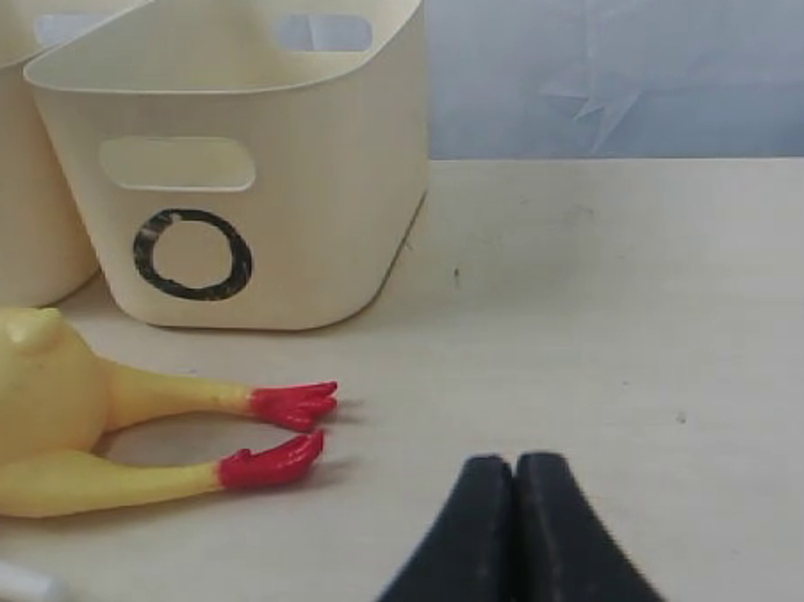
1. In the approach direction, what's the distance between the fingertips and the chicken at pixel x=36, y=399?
Approximately 8.9 in.
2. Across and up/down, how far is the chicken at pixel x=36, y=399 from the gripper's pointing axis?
Move 7.6 in to the left and 3.9 in down.
